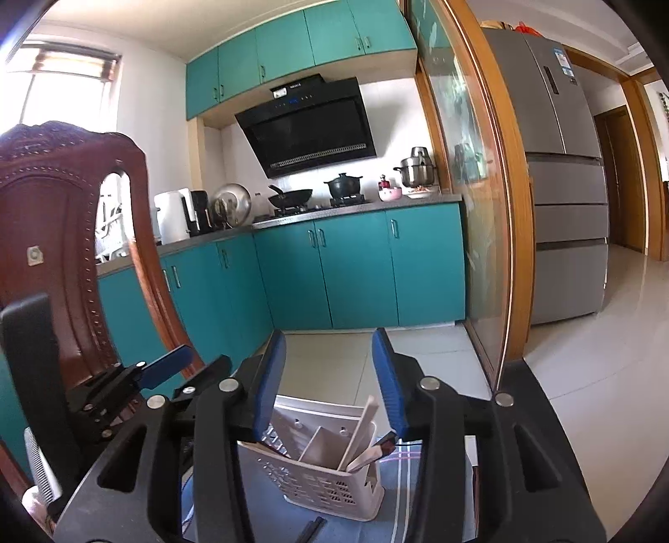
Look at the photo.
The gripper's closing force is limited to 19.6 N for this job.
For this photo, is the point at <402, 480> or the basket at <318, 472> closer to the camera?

basket

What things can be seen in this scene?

There are cabinets, a range hood, pots and pans on a counter, a refrigerator, a carved chair, a plastic basket holding utensils, and black gripper parts.

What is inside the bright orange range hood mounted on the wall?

The range hood on the wall is black, not orange, and its inside can't be seen.

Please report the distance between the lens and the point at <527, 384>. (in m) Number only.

0.781

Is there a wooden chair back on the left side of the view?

Yes, a carved dark reddish-brown wooden chair back is on the left.

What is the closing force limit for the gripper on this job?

The closing force limit is 19.6 N.

